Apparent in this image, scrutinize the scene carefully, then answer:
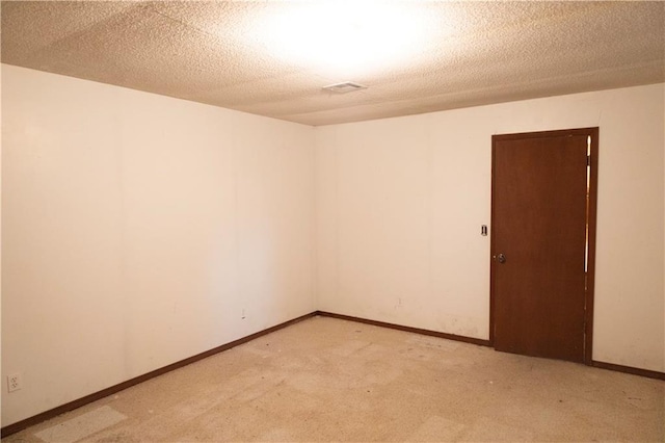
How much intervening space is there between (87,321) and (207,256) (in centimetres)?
119

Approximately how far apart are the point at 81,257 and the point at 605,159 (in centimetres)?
429

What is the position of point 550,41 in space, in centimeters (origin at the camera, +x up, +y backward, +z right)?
(101, -244, 122)

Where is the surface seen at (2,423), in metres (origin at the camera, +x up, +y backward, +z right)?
(-1.30, -2.81, -2.12)

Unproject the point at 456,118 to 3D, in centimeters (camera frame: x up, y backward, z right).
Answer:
(106, -446, 127)

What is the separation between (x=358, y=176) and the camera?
5.23 metres

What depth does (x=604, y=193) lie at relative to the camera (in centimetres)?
376

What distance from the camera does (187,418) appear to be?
3012 mm

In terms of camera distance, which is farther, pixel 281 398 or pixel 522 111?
pixel 522 111

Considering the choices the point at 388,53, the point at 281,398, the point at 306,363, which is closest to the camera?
the point at 388,53

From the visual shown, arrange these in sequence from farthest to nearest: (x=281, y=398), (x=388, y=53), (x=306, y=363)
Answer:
(x=306, y=363) > (x=281, y=398) > (x=388, y=53)

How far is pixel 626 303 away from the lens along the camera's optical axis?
3.72m

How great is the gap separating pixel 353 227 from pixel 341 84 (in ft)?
7.42

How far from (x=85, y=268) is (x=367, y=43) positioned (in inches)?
101

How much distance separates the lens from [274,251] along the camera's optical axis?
5.00 m

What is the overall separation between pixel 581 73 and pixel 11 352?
4.34 m

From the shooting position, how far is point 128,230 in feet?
11.5

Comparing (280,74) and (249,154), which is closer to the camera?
(280,74)

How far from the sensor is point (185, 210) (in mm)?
3959

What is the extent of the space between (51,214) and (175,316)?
4.47ft

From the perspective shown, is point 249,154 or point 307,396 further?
point 249,154

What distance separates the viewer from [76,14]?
202cm

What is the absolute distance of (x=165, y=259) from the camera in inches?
150
